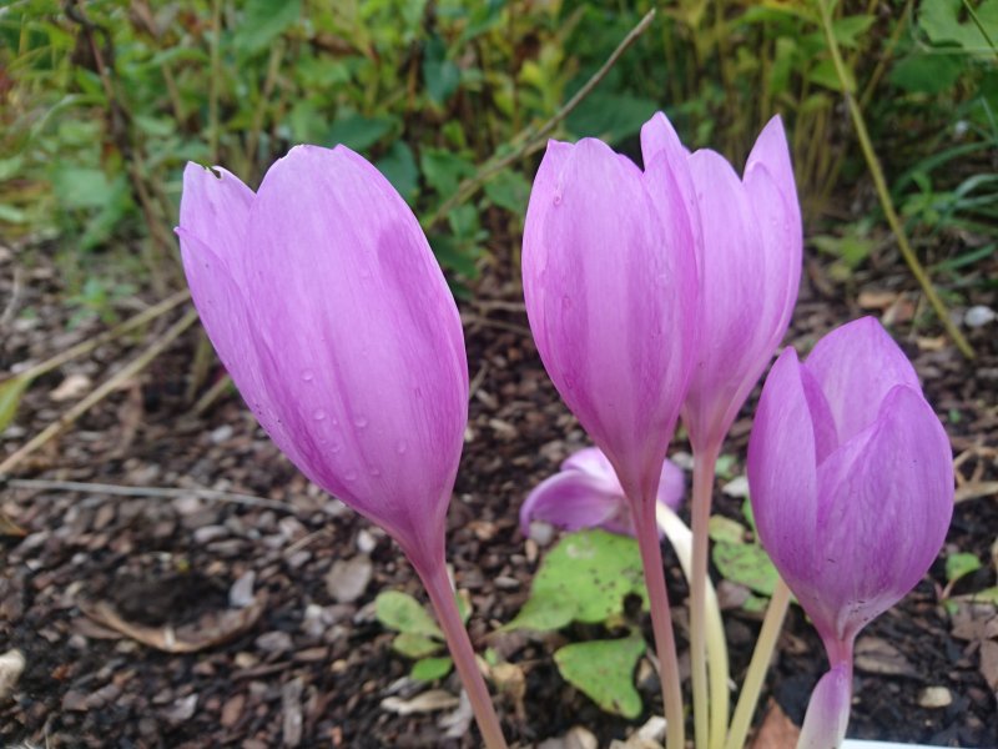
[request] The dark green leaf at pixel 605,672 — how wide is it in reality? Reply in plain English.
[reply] Somewhere near 1.6 cm.
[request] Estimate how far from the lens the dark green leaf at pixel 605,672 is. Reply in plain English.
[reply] Maybe 29.2 cm.
